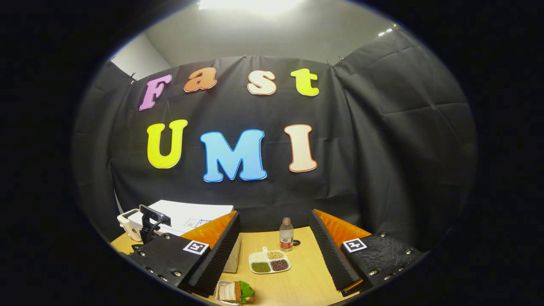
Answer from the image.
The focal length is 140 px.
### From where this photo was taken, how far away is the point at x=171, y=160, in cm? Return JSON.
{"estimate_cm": 59.1}

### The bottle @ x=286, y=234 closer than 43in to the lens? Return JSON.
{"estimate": true}

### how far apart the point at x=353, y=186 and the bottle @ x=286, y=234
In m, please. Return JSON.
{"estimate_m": 0.511}

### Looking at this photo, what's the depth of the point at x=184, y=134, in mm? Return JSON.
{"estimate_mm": 622}

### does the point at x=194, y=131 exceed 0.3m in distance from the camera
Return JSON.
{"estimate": true}

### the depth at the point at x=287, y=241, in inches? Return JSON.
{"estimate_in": 17.8}

